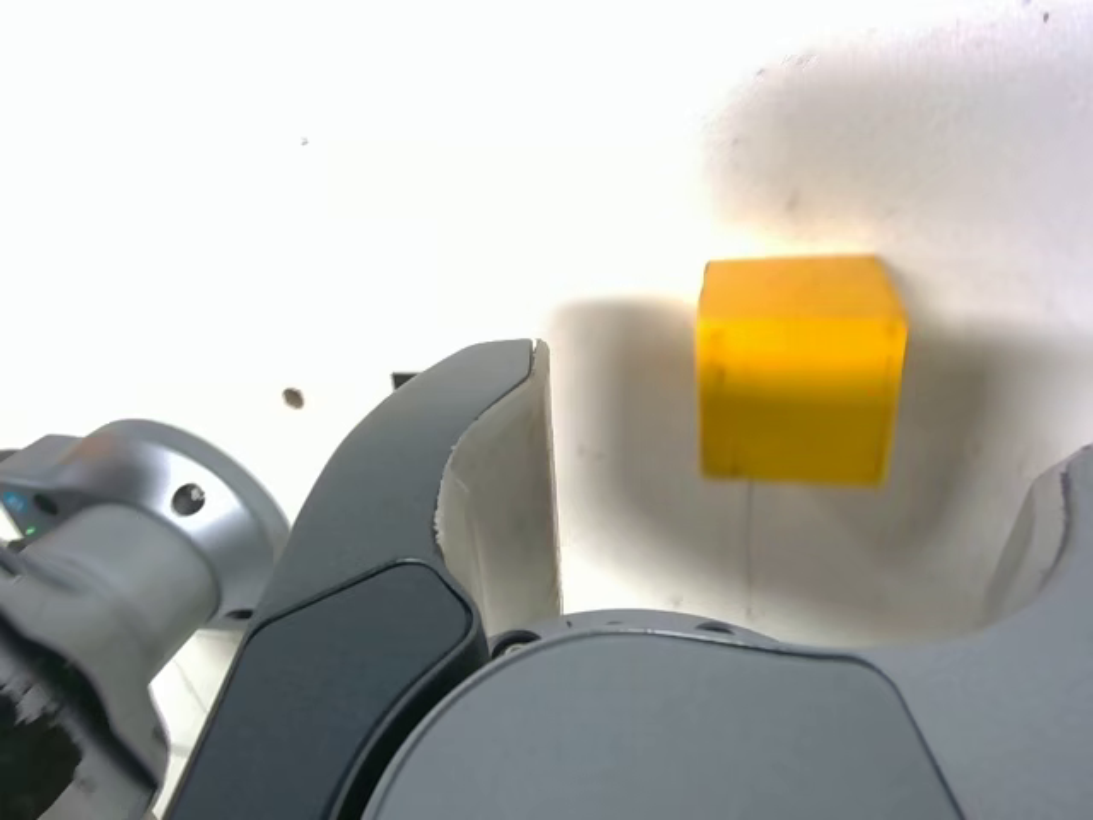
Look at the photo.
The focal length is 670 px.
Query: Let's figure out how wide the yellow cube is.
Result: 41 mm
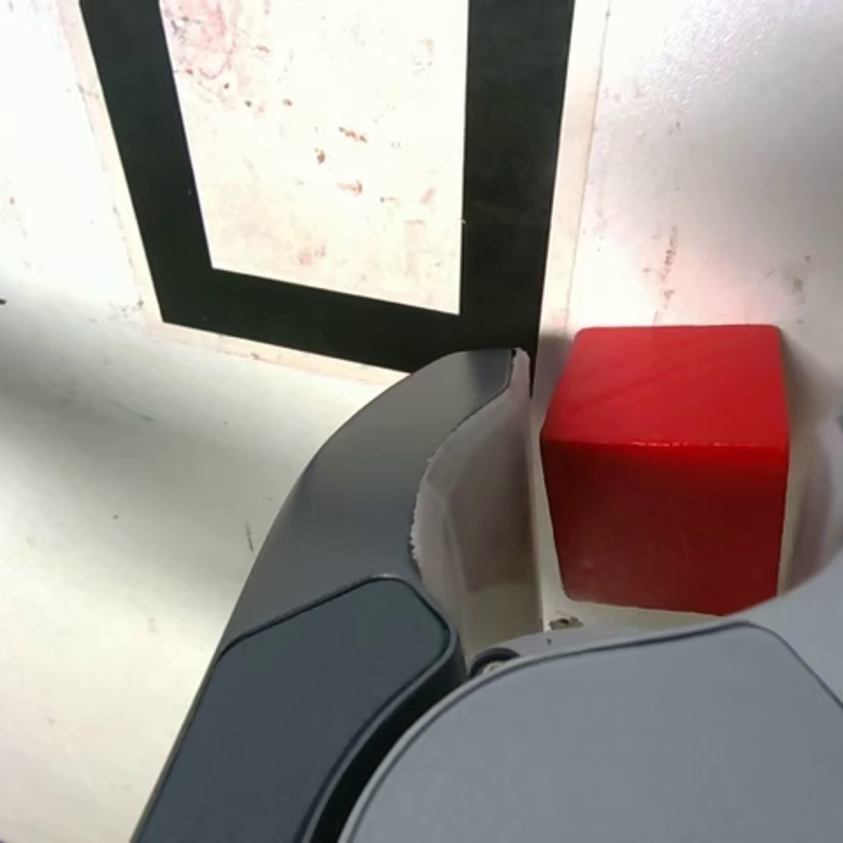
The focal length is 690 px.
Query: Let's figure out how wide the red cube is.
Result: 39 mm
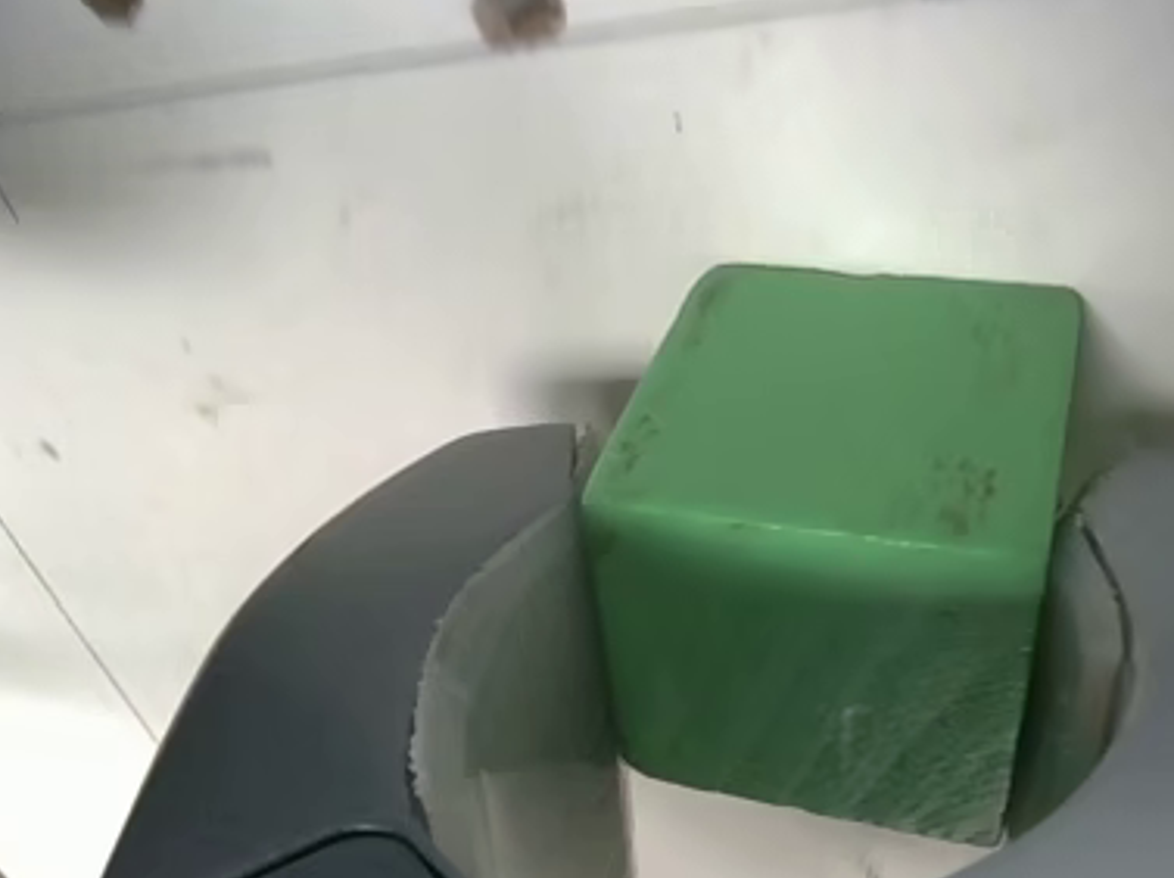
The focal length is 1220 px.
Query: Let's figure out how wide the green cube is.
Result: 39 mm
